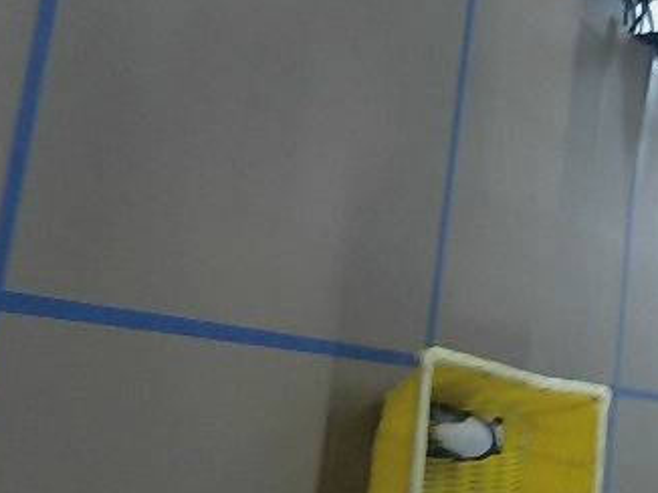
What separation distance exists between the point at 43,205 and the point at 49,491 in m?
0.137

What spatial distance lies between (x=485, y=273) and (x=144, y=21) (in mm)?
373

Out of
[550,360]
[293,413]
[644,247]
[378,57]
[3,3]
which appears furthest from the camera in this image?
[644,247]

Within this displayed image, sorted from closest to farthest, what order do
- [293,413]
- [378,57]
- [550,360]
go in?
[293,413]
[378,57]
[550,360]

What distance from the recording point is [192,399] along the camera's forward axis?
0.526 metres

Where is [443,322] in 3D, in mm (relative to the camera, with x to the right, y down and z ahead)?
(86, 57, 713)

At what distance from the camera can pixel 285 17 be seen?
0.581 m

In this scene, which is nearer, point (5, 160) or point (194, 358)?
point (5, 160)

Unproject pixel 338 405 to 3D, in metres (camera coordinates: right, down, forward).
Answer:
(0.006, 0.103, 0.618)

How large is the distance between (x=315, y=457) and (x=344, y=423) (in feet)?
0.107

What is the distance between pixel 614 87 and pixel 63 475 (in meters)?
0.694

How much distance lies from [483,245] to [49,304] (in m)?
0.396

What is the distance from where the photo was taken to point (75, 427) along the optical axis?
46.9cm

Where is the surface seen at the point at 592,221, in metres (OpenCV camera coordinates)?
(0.254, -0.025, 0.903)

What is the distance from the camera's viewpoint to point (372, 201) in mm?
647

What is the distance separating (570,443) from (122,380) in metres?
0.430

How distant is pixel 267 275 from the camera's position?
57.0 cm

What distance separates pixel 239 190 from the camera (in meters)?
0.552

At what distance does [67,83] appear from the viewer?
462mm

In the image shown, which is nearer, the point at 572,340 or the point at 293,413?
the point at 293,413

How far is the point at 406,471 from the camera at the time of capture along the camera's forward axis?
0.620m

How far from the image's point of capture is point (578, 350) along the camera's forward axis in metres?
0.879
